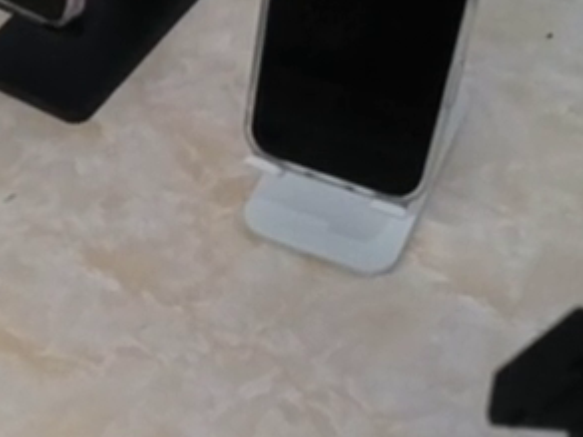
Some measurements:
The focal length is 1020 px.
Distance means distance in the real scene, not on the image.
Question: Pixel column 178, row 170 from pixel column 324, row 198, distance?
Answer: Approximately 67 millimeters.

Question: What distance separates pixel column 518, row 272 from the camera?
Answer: Approximately 409 millimeters.

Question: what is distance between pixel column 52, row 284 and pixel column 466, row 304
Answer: Approximately 165 millimeters.

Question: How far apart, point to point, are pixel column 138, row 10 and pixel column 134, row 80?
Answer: Approximately 41 millimeters.

